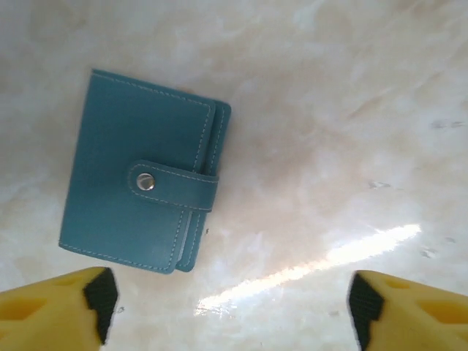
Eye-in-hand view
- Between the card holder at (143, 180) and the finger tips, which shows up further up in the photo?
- The card holder at (143, 180).
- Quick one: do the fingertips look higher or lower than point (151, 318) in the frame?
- Higher.
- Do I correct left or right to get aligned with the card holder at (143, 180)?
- Left.
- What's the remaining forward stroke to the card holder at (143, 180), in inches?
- Around 2.8 in.
